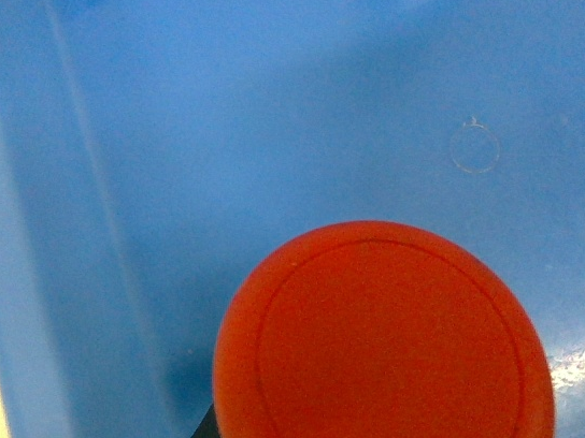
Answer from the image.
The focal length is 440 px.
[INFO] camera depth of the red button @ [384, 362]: 6 centimetres
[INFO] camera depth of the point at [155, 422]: 11 centimetres
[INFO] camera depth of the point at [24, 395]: 9 centimetres
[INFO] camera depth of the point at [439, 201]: 13 centimetres
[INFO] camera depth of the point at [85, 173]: 13 centimetres
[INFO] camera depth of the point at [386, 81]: 14 centimetres
